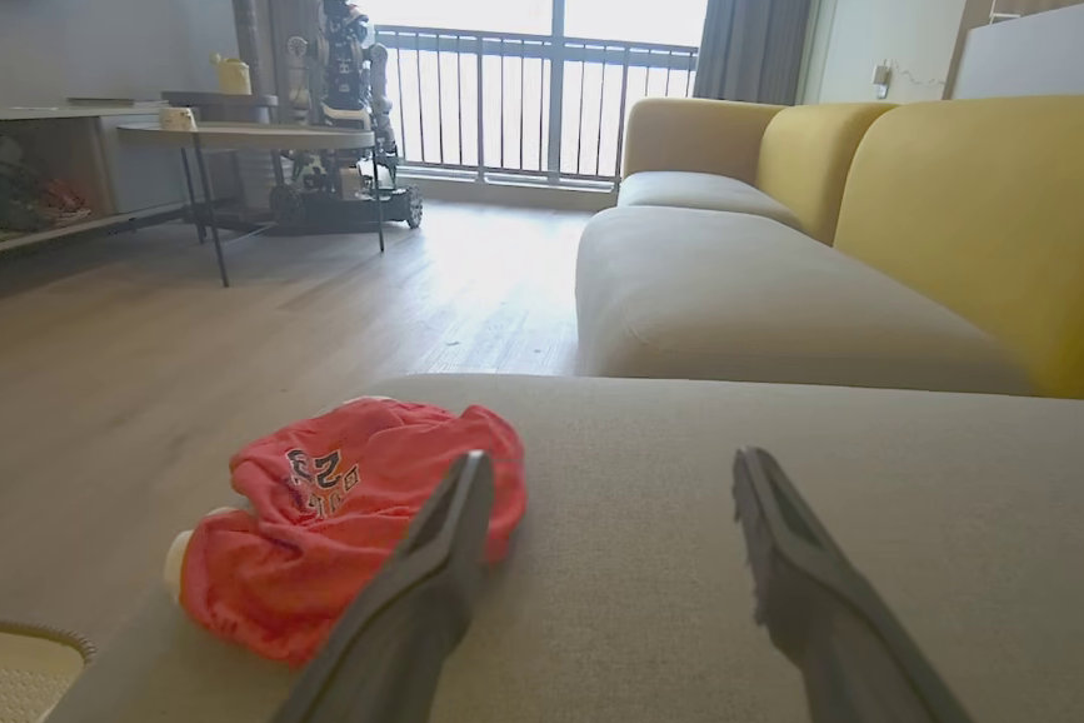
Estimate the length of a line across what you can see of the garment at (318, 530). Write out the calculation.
Real size ≈ 17.7 cm
Opposite edges: (180, 603), (513, 429)
Apparent size = √((513 - 180)² + (603 - 429)²) = 376 px
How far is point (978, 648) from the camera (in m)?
0.28
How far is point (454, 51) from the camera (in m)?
3.74
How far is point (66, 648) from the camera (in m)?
0.51
